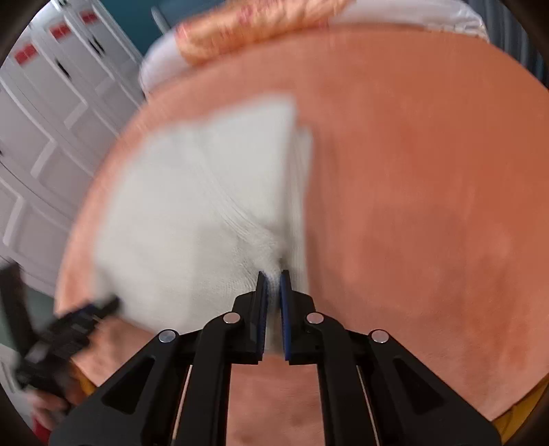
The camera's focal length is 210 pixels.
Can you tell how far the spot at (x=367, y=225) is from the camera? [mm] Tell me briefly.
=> 170 millimetres, roughly.
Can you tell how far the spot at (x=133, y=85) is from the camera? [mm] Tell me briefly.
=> 1217 millimetres, roughly.
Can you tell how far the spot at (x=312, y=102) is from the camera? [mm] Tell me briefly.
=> 283 millimetres, roughly.
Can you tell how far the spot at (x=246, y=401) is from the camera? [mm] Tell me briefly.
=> 130 millimetres, roughly.
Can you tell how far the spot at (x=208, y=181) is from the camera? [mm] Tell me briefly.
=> 172 millimetres, roughly.
